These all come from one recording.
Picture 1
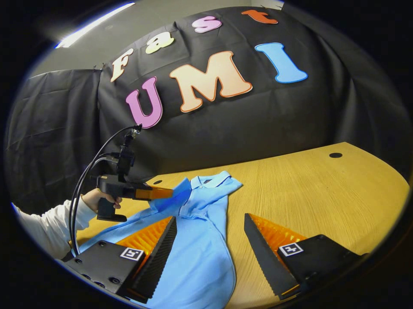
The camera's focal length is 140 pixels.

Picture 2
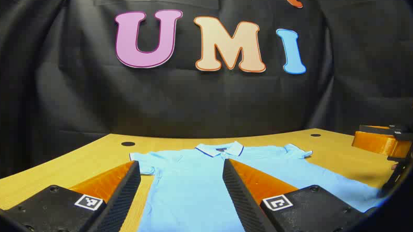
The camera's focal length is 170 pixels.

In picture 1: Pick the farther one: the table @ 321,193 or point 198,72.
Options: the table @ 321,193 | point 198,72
point 198,72
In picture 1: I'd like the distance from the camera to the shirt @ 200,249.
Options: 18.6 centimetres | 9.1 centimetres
18.6 centimetres
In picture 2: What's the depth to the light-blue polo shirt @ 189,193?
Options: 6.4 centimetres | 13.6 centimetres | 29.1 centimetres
29.1 centimetres
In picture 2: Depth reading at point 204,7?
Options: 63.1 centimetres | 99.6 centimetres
63.1 centimetres
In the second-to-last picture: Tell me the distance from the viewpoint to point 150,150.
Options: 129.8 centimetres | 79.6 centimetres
79.6 centimetres
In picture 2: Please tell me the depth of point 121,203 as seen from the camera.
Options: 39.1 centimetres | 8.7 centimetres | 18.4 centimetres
8.7 centimetres
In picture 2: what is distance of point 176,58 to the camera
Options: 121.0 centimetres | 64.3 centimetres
64.3 centimetres
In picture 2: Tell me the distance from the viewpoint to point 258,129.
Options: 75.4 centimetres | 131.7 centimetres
75.4 centimetres
